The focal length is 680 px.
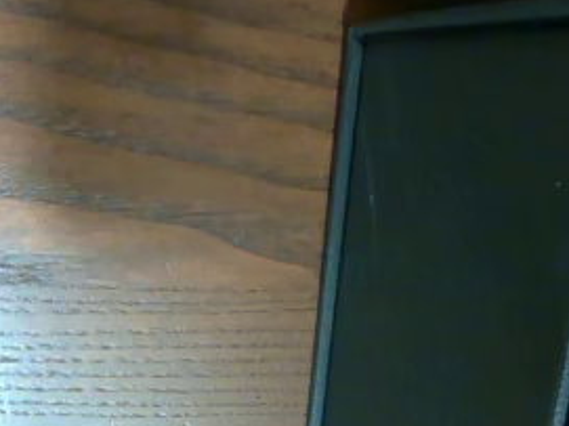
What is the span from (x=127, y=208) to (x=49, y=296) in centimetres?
2.7

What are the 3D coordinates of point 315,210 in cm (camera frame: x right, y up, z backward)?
(0.7, 0.0, -17.0)

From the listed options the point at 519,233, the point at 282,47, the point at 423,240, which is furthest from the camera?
the point at 282,47

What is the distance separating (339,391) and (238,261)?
4.1cm

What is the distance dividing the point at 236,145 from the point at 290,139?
1.3cm

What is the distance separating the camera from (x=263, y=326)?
17.2 cm

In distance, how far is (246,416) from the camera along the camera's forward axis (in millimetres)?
176

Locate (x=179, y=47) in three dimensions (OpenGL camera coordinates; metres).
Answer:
(-0.024, 0.037, -0.152)

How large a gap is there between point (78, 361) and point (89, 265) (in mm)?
24

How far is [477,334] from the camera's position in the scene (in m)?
0.116

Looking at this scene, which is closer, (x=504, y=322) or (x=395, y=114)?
(x=504, y=322)

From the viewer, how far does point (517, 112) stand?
10.7 cm

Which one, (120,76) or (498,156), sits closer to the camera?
(498,156)

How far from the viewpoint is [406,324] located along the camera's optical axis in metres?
0.139

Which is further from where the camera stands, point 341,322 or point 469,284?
point 341,322

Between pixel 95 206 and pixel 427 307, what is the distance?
76mm

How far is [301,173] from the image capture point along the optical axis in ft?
0.548

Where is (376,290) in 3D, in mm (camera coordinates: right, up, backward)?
(20, -17, -151)

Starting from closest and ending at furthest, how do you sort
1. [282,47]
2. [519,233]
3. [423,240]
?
[519,233]
[423,240]
[282,47]

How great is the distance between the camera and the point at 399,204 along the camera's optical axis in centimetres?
14.1

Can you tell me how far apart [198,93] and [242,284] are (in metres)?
0.048

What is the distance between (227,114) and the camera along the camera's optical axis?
159mm

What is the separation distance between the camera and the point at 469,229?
119 mm
